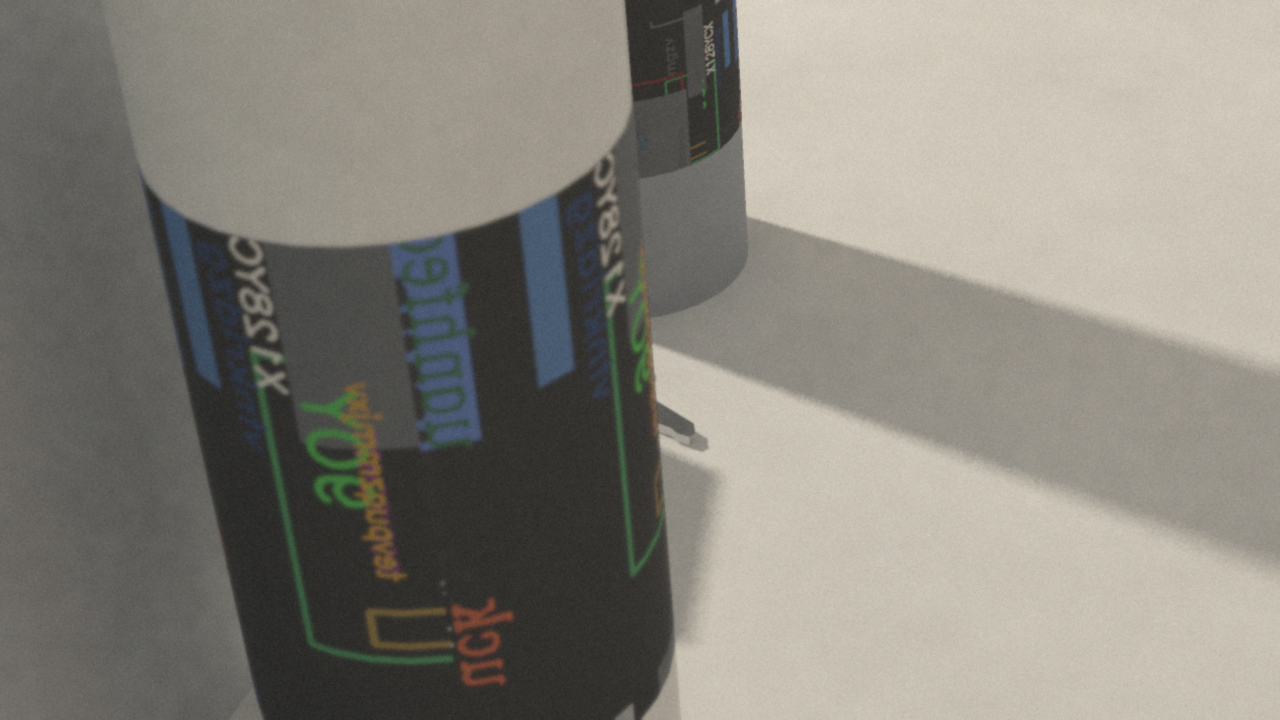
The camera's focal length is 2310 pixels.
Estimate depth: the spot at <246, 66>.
310 mm or so.

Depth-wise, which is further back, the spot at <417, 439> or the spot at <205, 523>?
Looks like the spot at <205, 523>.

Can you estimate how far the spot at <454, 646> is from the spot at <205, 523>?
95 mm

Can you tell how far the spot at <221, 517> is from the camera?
Close to 378 mm.

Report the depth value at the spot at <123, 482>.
Looks like 414 mm.

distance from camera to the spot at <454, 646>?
Depth: 367 mm.

